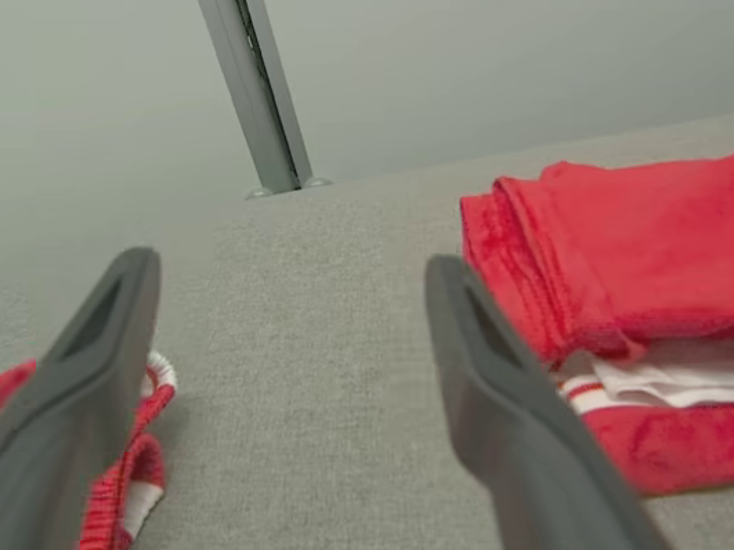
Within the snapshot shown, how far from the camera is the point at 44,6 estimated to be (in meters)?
0.69

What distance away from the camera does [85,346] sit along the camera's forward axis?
85mm

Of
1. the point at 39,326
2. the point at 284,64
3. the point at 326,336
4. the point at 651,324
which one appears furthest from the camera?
the point at 284,64

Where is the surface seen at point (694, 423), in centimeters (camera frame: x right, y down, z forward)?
(9.8, 4.5, 21.9)

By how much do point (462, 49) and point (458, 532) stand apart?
22.57 inches

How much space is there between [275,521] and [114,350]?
6.64 inches

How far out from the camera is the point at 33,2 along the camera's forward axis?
686 millimetres

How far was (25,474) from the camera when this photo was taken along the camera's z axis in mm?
67

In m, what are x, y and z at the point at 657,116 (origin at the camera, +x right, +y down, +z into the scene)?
(0.297, -0.164, 0.724)

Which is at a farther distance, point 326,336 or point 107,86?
point 107,86

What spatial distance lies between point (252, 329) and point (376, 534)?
13.3 cm

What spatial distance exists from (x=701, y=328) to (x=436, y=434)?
0.09 metres

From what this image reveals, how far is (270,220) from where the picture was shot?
17.35 inches

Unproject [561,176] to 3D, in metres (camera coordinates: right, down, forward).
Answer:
(0.094, -0.049, 0.342)

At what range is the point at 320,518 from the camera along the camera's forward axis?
0.23m

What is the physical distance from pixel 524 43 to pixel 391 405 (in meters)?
0.53

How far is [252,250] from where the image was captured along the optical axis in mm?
404

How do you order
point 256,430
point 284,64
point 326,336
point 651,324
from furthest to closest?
point 284,64, point 326,336, point 256,430, point 651,324

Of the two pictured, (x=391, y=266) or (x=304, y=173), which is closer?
(x=391, y=266)

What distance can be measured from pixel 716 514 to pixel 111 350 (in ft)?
0.63

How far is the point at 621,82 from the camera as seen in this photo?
0.71 m

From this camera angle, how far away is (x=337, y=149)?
30.41 inches

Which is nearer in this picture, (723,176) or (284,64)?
(723,176)
